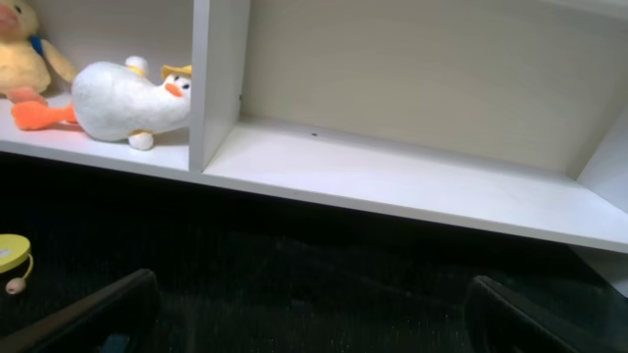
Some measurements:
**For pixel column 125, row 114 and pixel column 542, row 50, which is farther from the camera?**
pixel column 542, row 50

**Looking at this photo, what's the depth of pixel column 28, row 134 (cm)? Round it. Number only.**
30

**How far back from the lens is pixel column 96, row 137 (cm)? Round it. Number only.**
32

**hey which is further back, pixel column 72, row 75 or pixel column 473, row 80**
pixel column 473, row 80

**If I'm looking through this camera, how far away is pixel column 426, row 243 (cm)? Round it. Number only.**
43

